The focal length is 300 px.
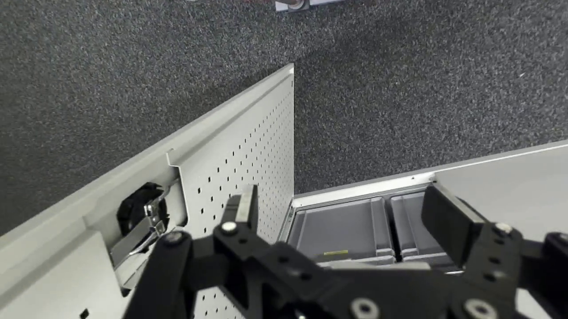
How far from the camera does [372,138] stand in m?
1.292

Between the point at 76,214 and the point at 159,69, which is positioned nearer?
the point at 76,214

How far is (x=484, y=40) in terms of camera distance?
1070mm

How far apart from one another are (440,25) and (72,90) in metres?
1.677

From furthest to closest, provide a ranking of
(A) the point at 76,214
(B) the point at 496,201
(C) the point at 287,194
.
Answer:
(C) the point at 287,194, (B) the point at 496,201, (A) the point at 76,214

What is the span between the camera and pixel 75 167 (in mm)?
1726

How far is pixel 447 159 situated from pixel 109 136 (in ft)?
5.329

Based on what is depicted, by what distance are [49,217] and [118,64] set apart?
139.1 cm

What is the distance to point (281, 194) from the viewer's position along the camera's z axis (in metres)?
1.166

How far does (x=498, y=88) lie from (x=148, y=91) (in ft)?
4.788

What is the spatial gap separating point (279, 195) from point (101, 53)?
3.518 feet

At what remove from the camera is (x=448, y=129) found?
1213 mm

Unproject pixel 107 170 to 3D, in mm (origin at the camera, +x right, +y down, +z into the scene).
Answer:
(-956, 65, 1687)

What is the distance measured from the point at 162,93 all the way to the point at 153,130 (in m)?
0.203

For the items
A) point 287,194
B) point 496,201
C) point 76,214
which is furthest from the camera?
point 287,194

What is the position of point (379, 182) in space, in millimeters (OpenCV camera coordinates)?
(441, 102, 1337)

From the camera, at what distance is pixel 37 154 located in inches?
68.99

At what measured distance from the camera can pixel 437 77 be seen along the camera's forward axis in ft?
3.766

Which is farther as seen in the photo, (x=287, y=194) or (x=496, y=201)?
(x=287, y=194)

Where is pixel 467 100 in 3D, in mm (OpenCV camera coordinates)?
(717, -224, 1156)

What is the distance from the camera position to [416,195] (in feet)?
4.085

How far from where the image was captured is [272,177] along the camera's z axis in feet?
3.244
